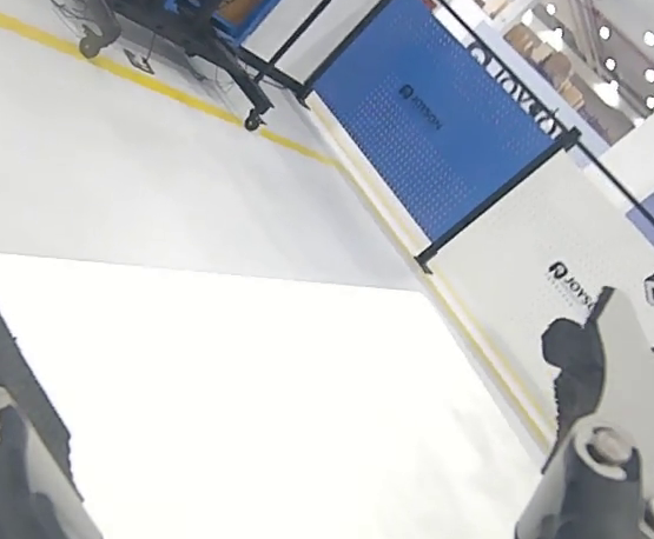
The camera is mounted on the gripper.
Operator: So how far away from us is the surface at (237, 52) in this picture?
Robot: 310 cm
Operator: Depth to the surface at (309, 534), please.
Robot: 40 cm
Operator: How far away from the viewer does the surface at (78, 13) sit?
Robot: 222 cm
Operator: Need depth of the surface at (425, 92) from the camera.
Robot: 357 cm
Operator: In this picture, how far from the camera is the surface at (554, 31)?
Robot: 576 cm
Operator: Looking at this photo, what's the depth of the surface at (651, 443)?
Robot: 9 cm
Operator: How far does the surface at (116, 86) lie from the point of view of this shot?
Robot: 206 cm
